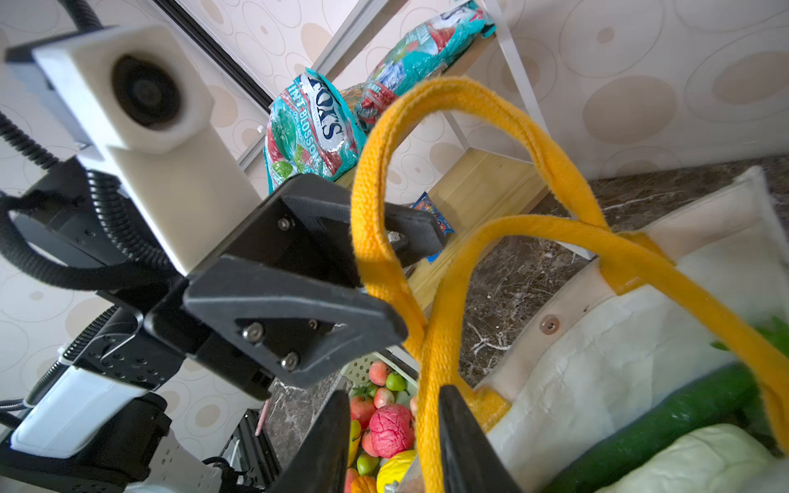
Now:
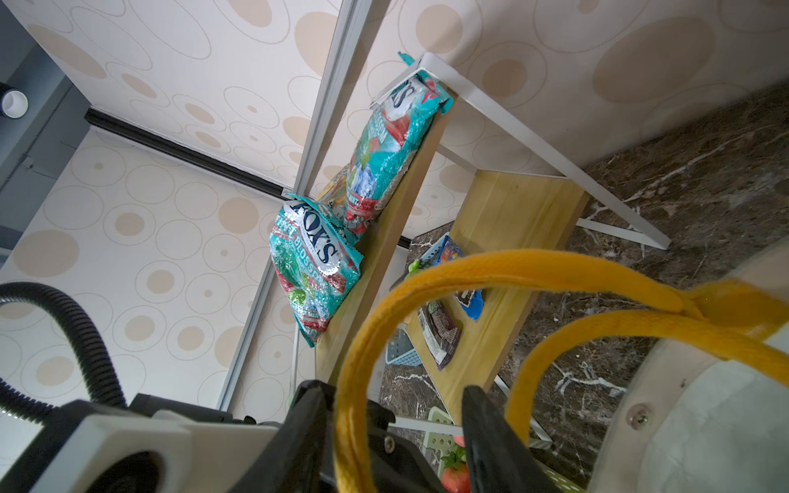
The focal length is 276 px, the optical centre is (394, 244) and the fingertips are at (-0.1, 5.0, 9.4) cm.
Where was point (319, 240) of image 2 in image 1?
[328, 117]
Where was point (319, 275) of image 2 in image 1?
[316, 150]
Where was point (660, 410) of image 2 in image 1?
[564, 325]
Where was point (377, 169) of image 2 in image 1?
[410, 66]
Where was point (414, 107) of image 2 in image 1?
[462, 22]
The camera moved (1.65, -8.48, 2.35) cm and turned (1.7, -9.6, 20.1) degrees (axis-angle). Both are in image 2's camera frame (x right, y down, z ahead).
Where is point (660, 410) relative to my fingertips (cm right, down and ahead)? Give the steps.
In image 1: (564, 325)
Lens distortion: small
With the camera's turn undone = (564, 325) rotated by (-1.7, 9.6, -20.1) degrees = (659, 264)
Parallax in y = 264 − 410 = -146 px
Pixels from centre = 264 − 244 = 20 px
Depth = (focal length × move down − pixels from centre × move ahead) / parallax = (276 × (-8.48) − 20 × 2.35) / (-146) = (-2340.48 − 47) / (-146) = -2387.48 / (-146) = 16.4 cm
Right of the camera ≈ 15.9 cm
Down from the camera ≈ 9.3 cm
From the fingertips = (right, down, depth) − fingertips = (15.9, 9.3, 16.4) − (-0.1, 5.0, 9.4) = (16.0, 4.3, 7.0) cm
If I closed now, would that point be between the fingertips? no
